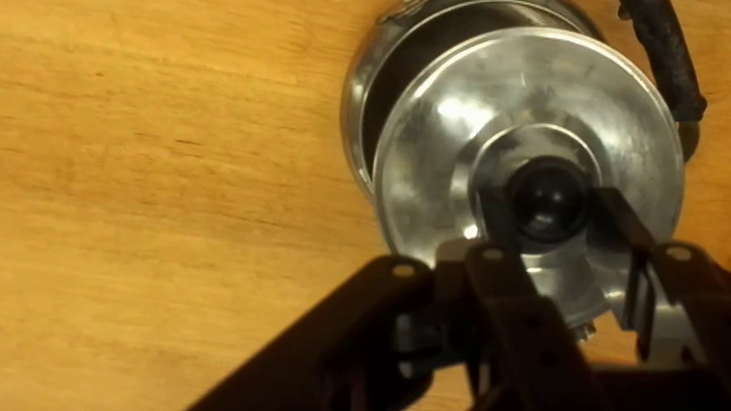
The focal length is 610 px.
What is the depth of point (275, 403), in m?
0.09
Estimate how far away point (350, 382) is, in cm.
9.7
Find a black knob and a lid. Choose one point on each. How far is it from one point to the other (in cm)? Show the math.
Black knob: at (546, 184), depth ≈ 16.4 cm
Lid: at (531, 93), depth ≈ 17.5 cm
Gap in the image plane ≈ 2.6 cm
Depth gap = 17.5 - 16.4 = 1.1 cm
Straight-line distance = √(gap in the image plane² + depth gap²) = √(2.6² + 1.1²) = 2.8 cm
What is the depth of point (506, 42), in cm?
17.2
